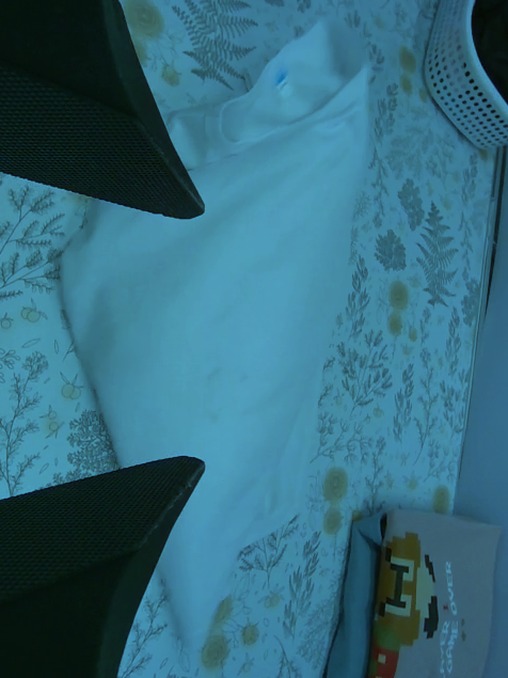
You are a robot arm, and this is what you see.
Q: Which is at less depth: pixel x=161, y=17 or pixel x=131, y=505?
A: pixel x=131, y=505
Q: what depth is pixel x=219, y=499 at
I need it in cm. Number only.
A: 35.1
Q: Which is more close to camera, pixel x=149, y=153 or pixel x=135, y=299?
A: pixel x=149, y=153
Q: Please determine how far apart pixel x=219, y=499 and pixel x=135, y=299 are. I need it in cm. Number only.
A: 17.9
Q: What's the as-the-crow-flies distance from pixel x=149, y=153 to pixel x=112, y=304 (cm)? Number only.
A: 24.7
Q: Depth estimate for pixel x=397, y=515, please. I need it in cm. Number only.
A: 46.8
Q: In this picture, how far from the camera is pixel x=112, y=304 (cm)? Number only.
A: 32.8
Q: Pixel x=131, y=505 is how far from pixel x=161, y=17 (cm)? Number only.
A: 47.5
